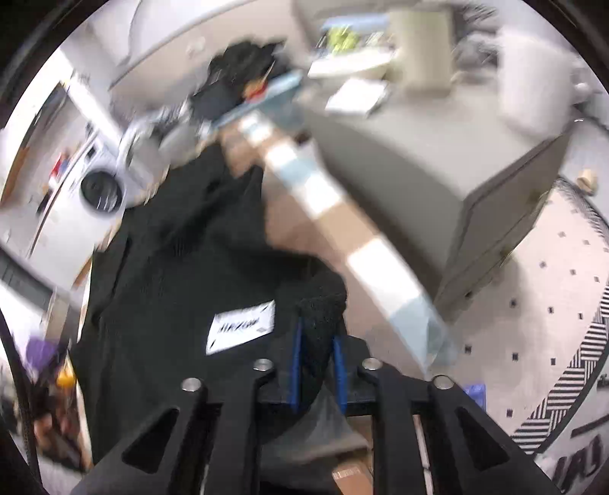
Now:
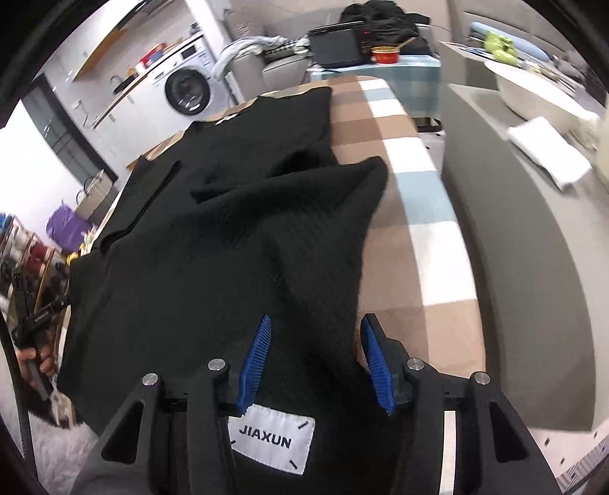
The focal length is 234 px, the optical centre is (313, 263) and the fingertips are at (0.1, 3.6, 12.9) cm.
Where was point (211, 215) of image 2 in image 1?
[171, 244]
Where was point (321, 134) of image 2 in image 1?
[221, 173]
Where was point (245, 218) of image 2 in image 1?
[192, 236]
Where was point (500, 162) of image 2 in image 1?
[339, 134]
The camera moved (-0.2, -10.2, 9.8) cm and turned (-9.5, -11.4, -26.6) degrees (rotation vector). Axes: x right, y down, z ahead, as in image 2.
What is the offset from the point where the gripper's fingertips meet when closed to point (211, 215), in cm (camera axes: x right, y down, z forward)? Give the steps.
Same point in image 1: (171, 244)
Lens distortion: too large to triangulate
Depth by eye ≈ 20.3 cm
Right of the camera ≈ -9.7 cm
Down from the camera ≈ -4.6 cm
From the fingertips = (right, down, depth) − fingertips = (-9.7, -4.6, 20.3) − (0.1, 3.6, 12.9) = (-9.8, -8.2, 7.4) cm
Is that point where the fingertips would close? no
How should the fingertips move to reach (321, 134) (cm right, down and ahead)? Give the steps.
Same point in image 1: (221, 173)
Lens distortion: too large to triangulate
Depth by eye ≈ 24.6 cm
Right of the camera ≈ 0.9 cm
Down from the camera ≈ -15.2 cm
From the fingertips = (right, down, depth) − fingertips = (0.9, -15.2, 24.6) − (0.1, 3.6, 12.9) = (0.8, -18.8, 11.7) cm
Is that point where the fingertips would close? no
